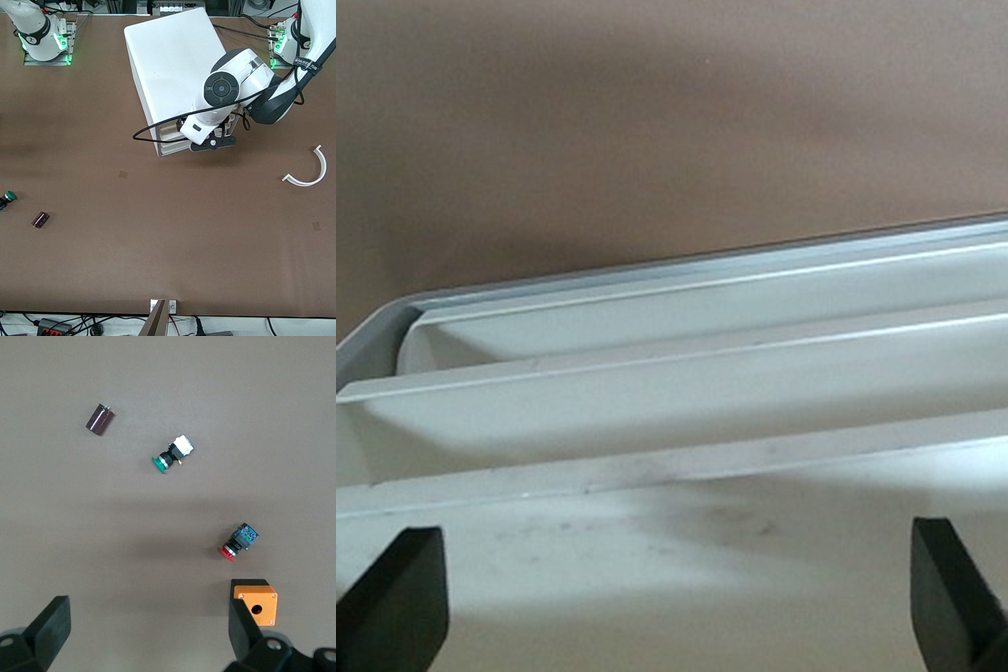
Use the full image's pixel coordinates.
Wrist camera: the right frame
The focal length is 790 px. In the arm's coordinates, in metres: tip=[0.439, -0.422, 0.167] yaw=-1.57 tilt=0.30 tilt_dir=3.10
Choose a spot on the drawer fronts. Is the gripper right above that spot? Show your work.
Drawer fronts: at (676, 587)
Spot straight below the gripper: (688, 497)
Offset right in the picture ≈ -0.003 m
Offset up in the picture ≈ -0.025 m
Picture right, in the arm's axes = (cos(yaw), sin(yaw)) = (cos(-1.57), sin(-1.57)) = (0.001, -1.000)
Picture up, in the arm's axes = (-sin(yaw), cos(yaw)) = (1.000, 0.001)
Move = offset right × picture right + offset up × picture up = -0.003 × (0.001, -1.000) + (-0.025) × (1.000, 0.001) = (-0.025, 0.003) m
New position = tip + move = (0.439, -0.422) + (-0.025, 0.003) = (0.414, -0.419) m
Length of the move = √((-0.025)² + 0.003²) = 0.025 m
Lined up (within 0.02 m)? 0.025 ≥ 0.02, so no
